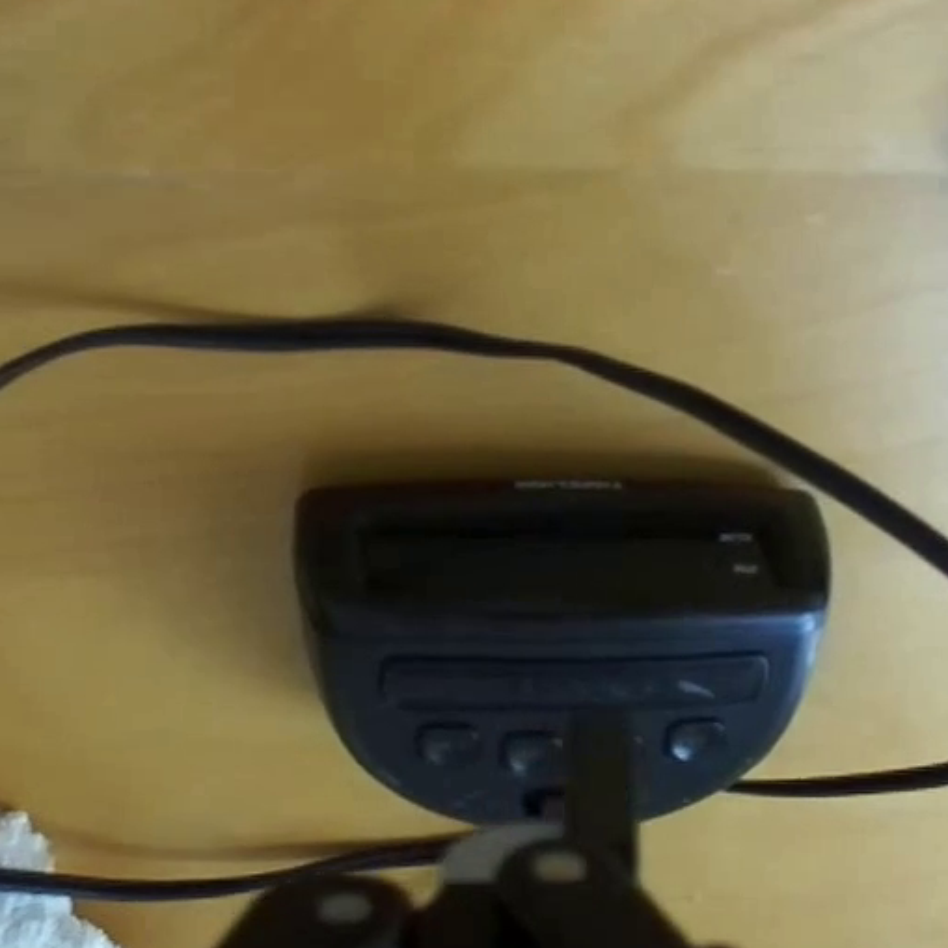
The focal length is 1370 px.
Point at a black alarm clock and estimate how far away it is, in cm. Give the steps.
Location: (522, 606)
Edge pixels: (311, 655), (816, 645)
Size in the image = √((816 - 311)² + (655 - 645)²) = 505 px
Real size ≈ 9.1 cm
Depth = focal length · real size / size in the image = 1370 · 9.1 / 505 = 24.7 cm
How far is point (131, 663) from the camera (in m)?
0.277
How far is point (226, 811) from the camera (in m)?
0.299
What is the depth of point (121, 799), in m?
0.294
